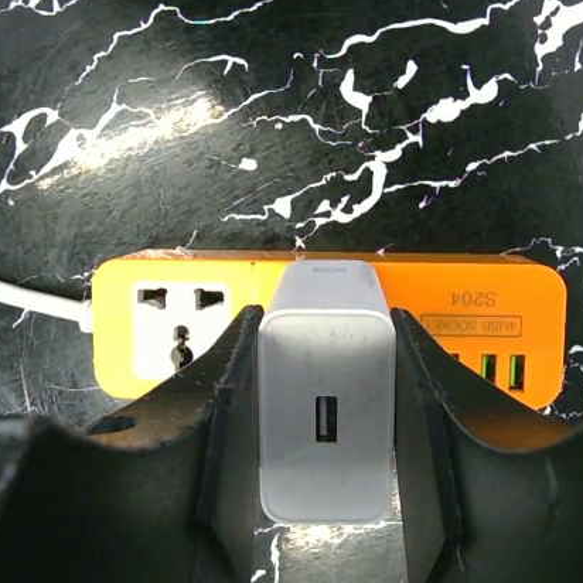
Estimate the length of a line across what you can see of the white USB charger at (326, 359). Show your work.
Physical size ≈ 7.0 cm
Opposite edges: (326, 262), (326, 524)
Size in the image = 524 − 262 = 262 px
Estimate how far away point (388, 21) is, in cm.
20.5
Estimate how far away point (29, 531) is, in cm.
3.9
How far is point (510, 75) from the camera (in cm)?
20.5
